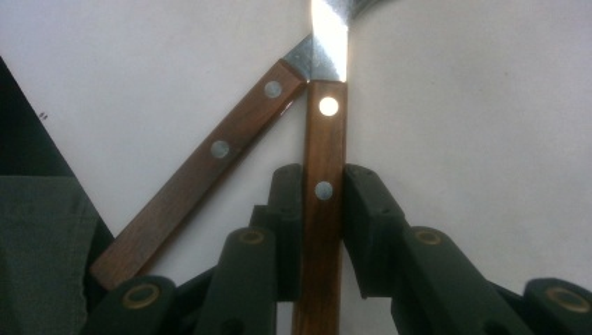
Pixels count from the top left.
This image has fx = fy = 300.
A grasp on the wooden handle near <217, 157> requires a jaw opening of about 1.3 centimetres.
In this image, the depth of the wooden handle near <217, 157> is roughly 10.4 centimetres.
